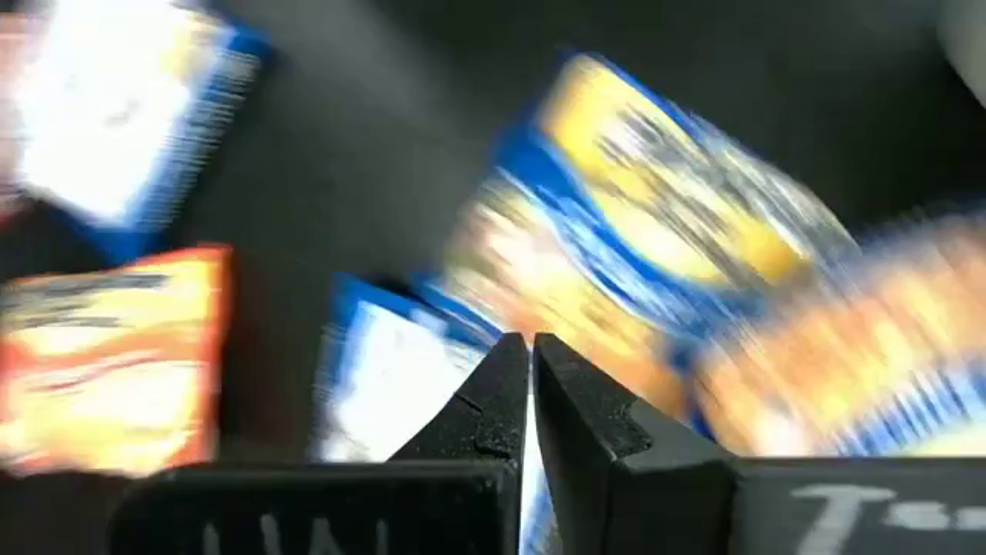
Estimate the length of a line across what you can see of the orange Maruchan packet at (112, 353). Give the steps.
Actual size ≈ 9.9 cm
Edge pixels: (109, 470), (115, 271)
Apparent size = √((115 - 109)² + (470 - 271)²) = 199 px
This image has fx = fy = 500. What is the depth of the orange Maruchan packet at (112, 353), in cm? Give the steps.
Depth = focal length × actual size / apparent size = 500 × 9.9 / 199 = 24.9 cm
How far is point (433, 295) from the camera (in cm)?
20.7
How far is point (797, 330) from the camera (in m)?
0.148
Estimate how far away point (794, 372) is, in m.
0.150
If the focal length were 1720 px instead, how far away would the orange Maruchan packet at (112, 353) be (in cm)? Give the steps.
Depth = focal length × actual size / apparent size = 1720 × 9.9 / 199 = 85.6 cm
